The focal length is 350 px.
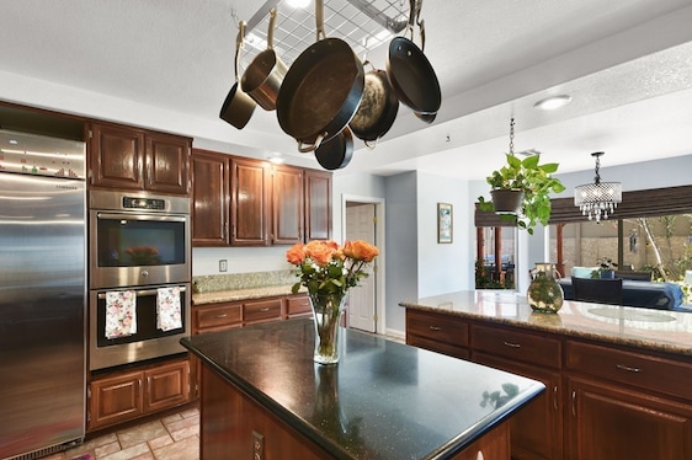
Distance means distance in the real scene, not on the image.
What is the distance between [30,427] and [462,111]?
365 cm

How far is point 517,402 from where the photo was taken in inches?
41.7

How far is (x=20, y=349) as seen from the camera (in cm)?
208

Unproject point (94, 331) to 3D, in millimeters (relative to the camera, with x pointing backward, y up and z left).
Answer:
(-2385, -739, 1830)

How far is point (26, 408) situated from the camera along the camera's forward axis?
209 centimetres

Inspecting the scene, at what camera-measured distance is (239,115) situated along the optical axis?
1.41 metres

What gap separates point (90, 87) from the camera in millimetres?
2377

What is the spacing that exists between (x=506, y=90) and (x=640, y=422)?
1.98 metres

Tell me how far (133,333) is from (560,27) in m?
3.39

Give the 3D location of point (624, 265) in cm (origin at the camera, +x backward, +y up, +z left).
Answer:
(-571, -57, -439)

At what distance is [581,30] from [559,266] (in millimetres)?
5360

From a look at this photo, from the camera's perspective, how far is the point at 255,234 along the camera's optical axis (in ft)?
11.9

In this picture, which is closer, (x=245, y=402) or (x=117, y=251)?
(x=245, y=402)

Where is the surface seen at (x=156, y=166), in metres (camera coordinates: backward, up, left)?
(-2.80, 0.52, 1.57)

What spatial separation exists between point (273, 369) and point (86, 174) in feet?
7.16

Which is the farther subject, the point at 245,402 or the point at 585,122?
the point at 585,122

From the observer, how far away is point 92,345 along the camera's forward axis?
238 centimetres

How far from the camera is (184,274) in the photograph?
2.87 meters

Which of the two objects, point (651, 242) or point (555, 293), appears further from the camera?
point (651, 242)

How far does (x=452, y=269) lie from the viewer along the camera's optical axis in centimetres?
569

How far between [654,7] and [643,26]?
94 mm

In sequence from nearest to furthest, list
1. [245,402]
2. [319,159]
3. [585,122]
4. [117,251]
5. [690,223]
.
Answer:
[245,402] < [319,159] < [117,251] < [585,122] < [690,223]

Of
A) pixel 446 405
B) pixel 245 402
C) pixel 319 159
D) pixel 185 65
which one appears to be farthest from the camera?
pixel 185 65
